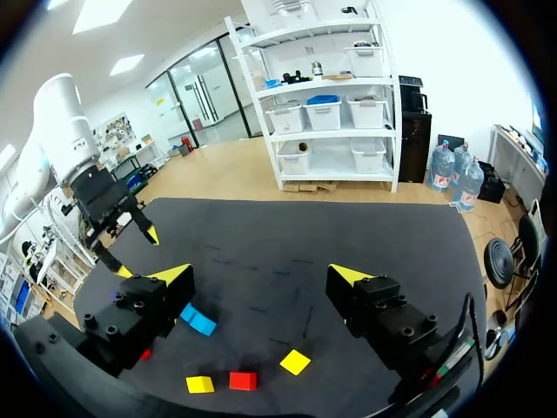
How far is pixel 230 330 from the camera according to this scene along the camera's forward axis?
260 mm

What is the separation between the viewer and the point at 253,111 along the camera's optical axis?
3.180 metres

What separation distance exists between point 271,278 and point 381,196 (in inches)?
56.32

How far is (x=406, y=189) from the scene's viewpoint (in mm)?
1305

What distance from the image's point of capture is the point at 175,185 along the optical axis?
2844 millimetres

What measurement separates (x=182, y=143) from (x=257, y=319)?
4.670 metres

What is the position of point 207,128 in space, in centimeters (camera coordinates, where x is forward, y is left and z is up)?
(382.5, 136.4, 171.4)

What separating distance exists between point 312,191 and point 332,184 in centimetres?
20.3

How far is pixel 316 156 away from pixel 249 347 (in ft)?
5.909

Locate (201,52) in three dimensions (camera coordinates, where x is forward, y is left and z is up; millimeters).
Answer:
(2600, 1322, 3034)

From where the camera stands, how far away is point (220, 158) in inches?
121.55

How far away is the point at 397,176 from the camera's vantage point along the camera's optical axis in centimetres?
127.0

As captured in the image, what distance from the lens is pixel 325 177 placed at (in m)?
1.542

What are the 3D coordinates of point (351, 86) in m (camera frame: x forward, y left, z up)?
(1.323, -0.776, 1.079)

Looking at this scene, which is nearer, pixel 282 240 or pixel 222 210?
pixel 282 240

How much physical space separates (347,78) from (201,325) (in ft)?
4.803

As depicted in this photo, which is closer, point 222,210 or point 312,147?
point 222,210

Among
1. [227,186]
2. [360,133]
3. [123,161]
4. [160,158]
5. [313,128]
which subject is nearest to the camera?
[360,133]

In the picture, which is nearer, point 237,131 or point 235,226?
point 235,226

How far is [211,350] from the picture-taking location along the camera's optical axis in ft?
0.760

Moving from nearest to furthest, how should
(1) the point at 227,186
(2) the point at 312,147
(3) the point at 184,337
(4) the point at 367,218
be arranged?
(3) the point at 184,337 < (4) the point at 367,218 < (2) the point at 312,147 < (1) the point at 227,186

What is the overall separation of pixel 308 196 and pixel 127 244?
1453 mm

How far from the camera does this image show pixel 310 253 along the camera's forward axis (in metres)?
0.351
